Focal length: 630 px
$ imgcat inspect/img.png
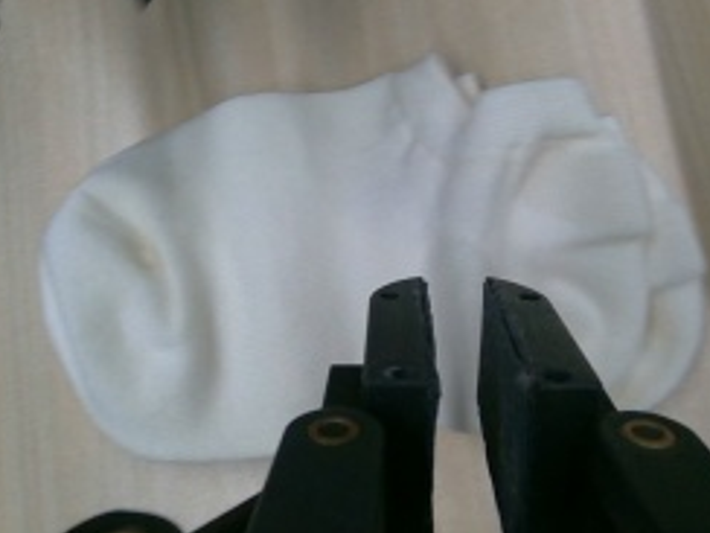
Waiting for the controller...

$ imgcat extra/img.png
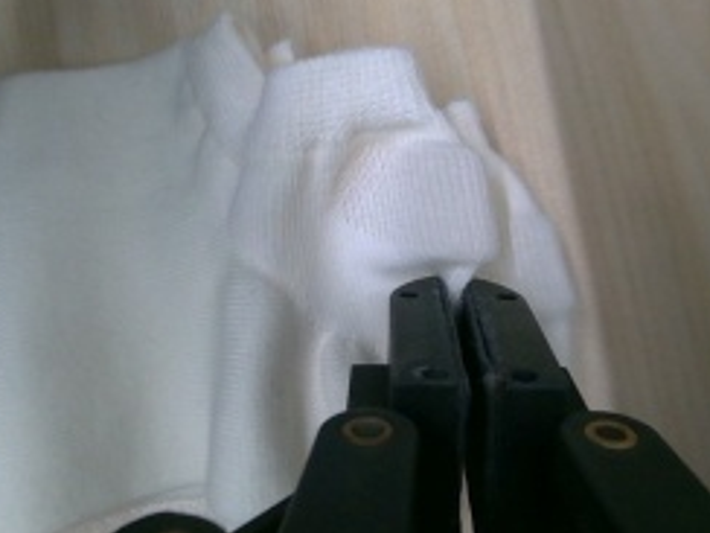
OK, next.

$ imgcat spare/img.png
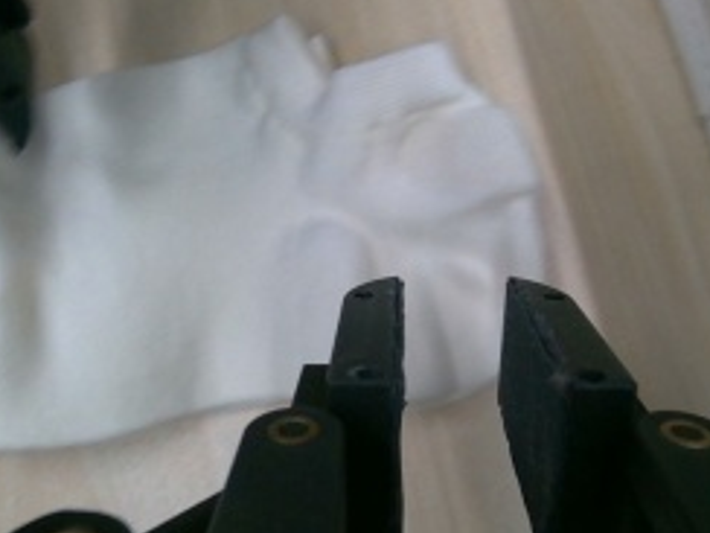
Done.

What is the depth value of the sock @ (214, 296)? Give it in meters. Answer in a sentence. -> It's about 0.152m away.
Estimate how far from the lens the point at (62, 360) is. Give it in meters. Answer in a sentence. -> The point at (62, 360) sits about 0.151m away.
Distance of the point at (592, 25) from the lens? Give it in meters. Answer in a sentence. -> I'd say 0.159m.
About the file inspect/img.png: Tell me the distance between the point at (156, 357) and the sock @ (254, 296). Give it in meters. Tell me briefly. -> Roughly 0.030m.
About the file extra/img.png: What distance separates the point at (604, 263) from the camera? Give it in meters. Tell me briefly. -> Close to 0.121m.
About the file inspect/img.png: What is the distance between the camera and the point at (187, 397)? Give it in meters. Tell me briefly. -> 0.160m from the camera.
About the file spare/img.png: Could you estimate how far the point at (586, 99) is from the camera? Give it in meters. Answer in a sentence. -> It's about 0.155m away.
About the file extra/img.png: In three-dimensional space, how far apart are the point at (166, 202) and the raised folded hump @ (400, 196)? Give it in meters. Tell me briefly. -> Around 0.047m, point to point.
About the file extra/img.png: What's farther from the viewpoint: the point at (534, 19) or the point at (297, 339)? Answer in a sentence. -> The farther one is the point at (534, 19).
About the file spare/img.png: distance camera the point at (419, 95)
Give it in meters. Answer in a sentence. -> The camera is 0.156m from the point at (419, 95).
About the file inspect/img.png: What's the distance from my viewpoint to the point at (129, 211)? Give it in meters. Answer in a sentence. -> Its depth is about 0.171m.
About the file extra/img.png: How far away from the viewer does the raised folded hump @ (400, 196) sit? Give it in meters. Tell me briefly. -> About 0.096m from the camera.
